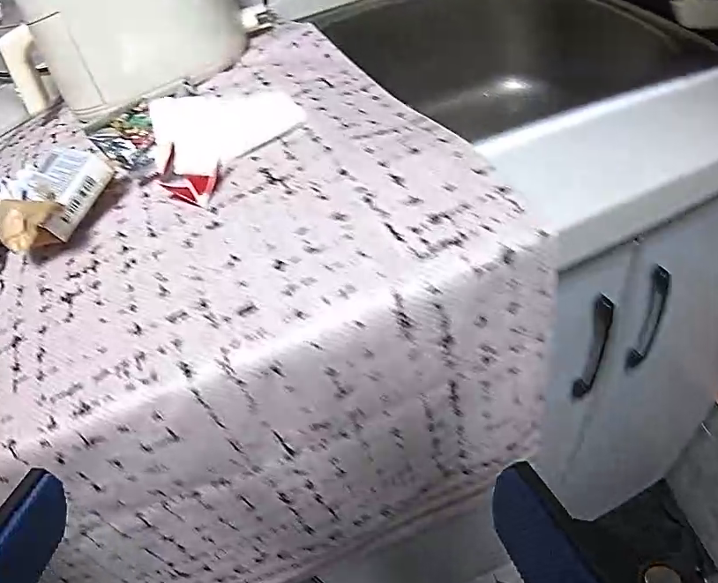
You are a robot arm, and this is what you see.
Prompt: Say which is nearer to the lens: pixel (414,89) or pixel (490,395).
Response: pixel (490,395)

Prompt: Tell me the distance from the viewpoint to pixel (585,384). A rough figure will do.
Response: around 45 cm

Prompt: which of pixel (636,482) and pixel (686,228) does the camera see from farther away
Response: pixel (636,482)

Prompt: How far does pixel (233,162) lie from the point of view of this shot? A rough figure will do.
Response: around 39 cm

